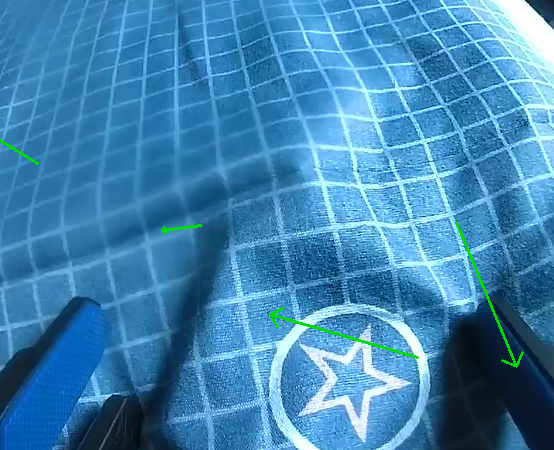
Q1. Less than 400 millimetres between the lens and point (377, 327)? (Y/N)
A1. Y

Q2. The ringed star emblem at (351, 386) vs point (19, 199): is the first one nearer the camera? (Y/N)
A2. Y

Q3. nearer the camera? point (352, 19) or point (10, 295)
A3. point (10, 295)

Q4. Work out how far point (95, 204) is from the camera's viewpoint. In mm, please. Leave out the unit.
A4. 179

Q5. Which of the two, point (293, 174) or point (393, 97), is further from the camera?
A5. point (393, 97)

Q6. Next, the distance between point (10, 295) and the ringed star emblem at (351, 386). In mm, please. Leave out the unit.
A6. 140

